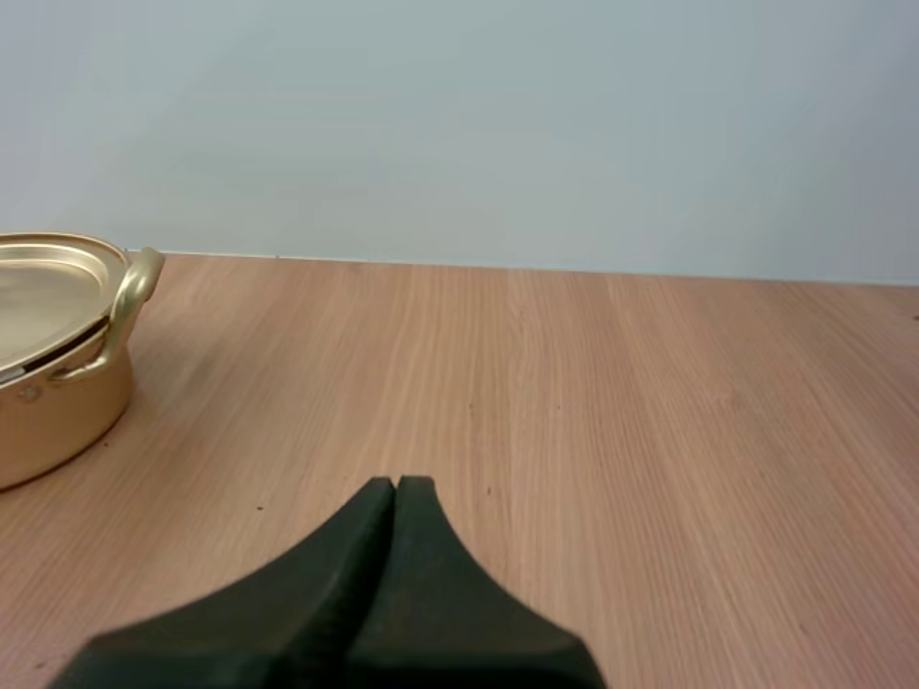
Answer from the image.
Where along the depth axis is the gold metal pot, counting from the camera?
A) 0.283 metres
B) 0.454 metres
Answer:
A) 0.283 metres
